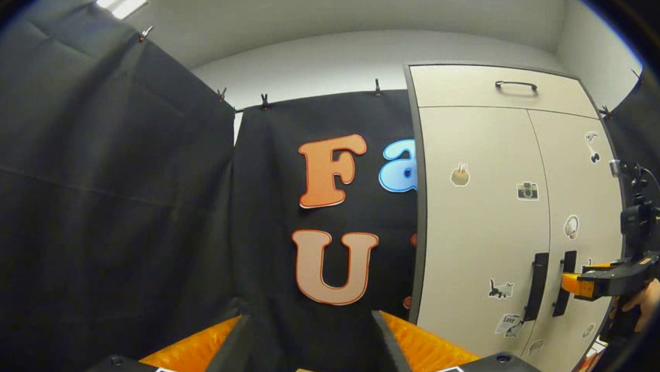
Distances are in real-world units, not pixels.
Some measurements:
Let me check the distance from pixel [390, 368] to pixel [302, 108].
approximately 118.8 centimeters
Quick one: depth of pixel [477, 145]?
approximately 44.8 centimeters
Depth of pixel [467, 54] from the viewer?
approximately 147.0 centimeters
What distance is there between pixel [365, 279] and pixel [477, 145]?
approximately 72.1 centimeters
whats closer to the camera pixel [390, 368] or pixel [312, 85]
pixel [390, 368]
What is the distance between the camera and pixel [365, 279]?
approximately 91.9 centimeters
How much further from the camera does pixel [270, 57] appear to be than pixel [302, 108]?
approximately 78.2 centimeters
